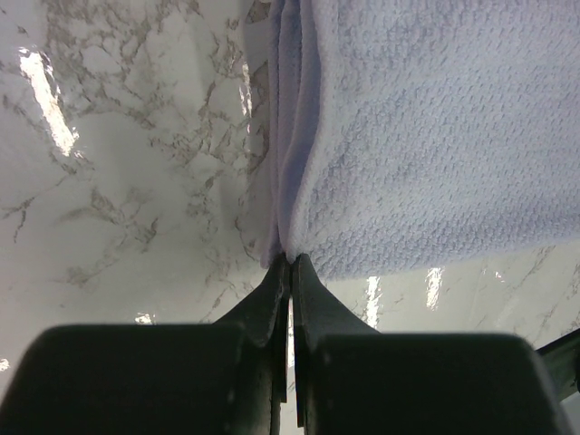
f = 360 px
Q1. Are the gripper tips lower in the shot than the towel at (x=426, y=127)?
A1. Yes.

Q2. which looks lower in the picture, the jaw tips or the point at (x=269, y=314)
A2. The point at (x=269, y=314).

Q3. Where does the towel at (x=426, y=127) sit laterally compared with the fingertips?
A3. Right by 5.8 centimetres.

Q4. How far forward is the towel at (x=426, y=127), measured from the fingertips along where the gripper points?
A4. 4.5 centimetres.

